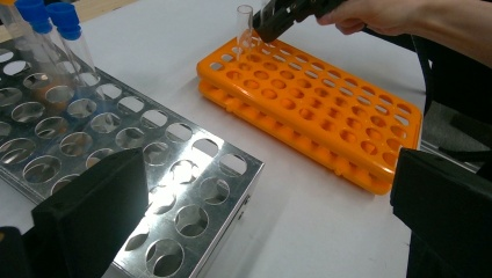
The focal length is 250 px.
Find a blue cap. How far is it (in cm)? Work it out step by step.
Pixel: (62, 13)
Edge pixels: (56, 25), (76, 15)
Span in the image = √((76 − 56)² + (25 − 15)²) = 22 px
Actual span ≈ 1.4 cm
Distance = focal length × actual span ÷ span in the image = 250 × 1.4 ÷ 22 = 15.9 cm
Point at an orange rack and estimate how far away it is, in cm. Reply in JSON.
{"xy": [335, 117], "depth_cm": 27.2}
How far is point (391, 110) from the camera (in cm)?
28.3
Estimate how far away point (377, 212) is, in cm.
25.5
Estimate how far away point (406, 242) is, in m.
0.24
